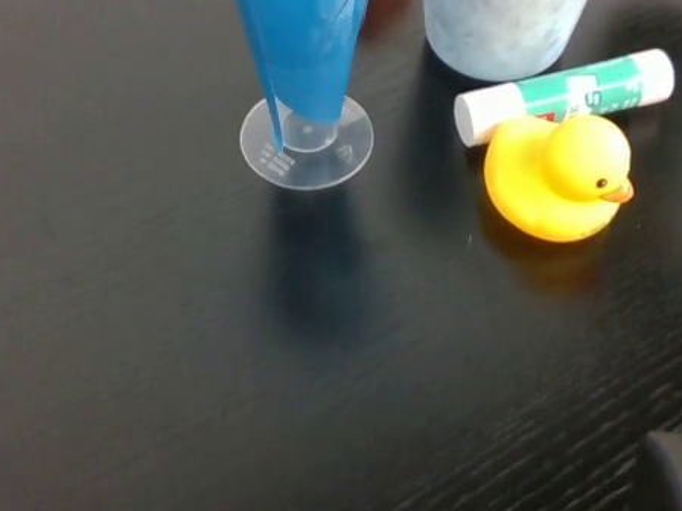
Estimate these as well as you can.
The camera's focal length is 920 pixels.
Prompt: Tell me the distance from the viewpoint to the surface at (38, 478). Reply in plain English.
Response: About 29.9 centimetres.

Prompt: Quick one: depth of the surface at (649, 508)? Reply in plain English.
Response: Close to 9.4 centimetres.

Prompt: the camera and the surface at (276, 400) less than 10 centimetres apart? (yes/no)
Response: No.

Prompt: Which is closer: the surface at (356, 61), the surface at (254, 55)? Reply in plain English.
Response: The closer one is the surface at (254, 55).

